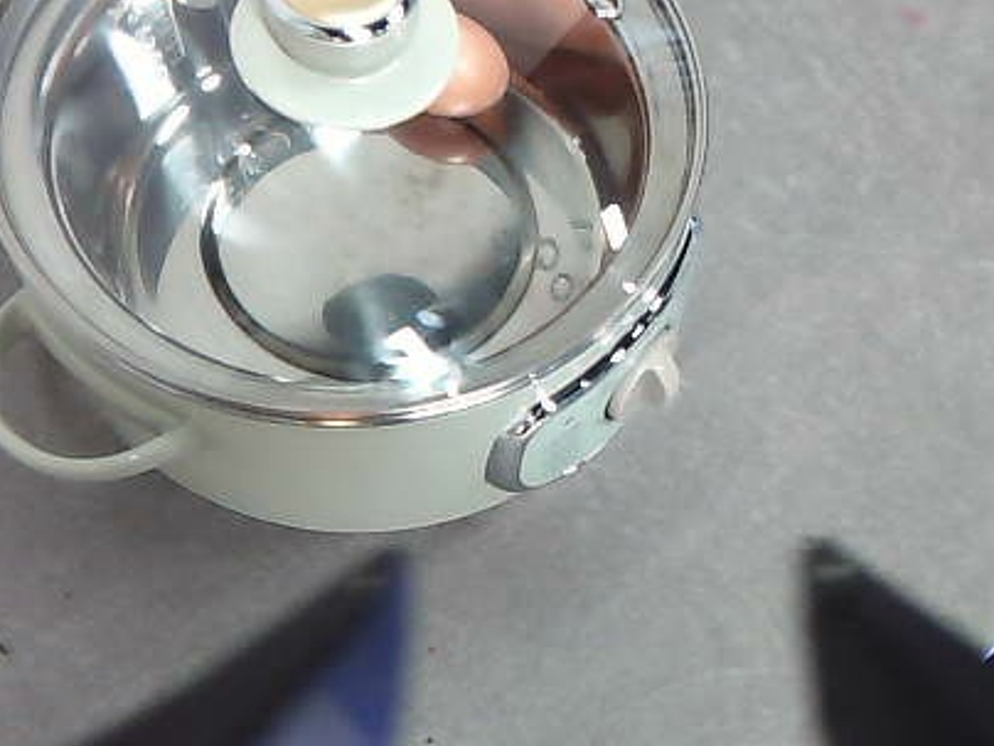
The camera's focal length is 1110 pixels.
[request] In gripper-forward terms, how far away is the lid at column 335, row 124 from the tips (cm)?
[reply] 22.5 cm
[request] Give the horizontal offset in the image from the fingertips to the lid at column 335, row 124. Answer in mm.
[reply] left: 81 mm
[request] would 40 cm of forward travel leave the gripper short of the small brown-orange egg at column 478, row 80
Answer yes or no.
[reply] no
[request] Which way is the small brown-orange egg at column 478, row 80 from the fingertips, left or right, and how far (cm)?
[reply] left: 4.7 cm
